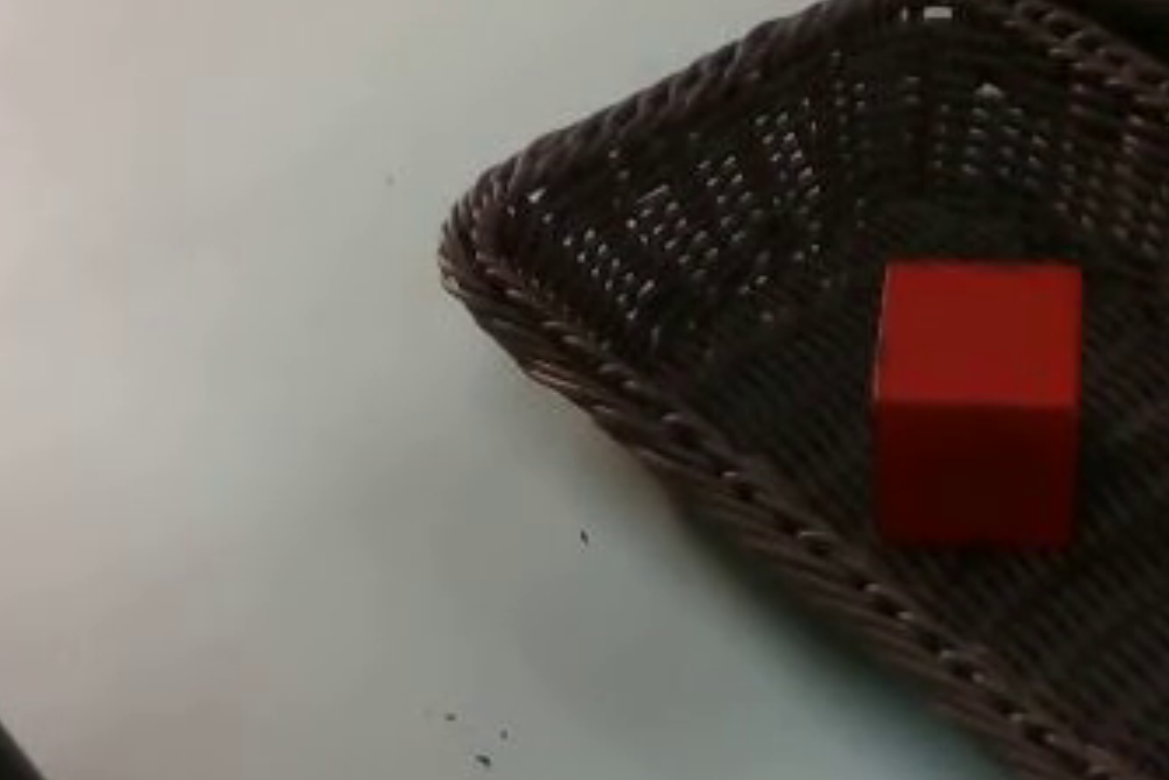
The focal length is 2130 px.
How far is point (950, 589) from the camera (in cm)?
52.1
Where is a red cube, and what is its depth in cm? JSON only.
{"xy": [978, 365], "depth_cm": 49.7}
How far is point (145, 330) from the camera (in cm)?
62.1
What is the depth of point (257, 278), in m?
0.635
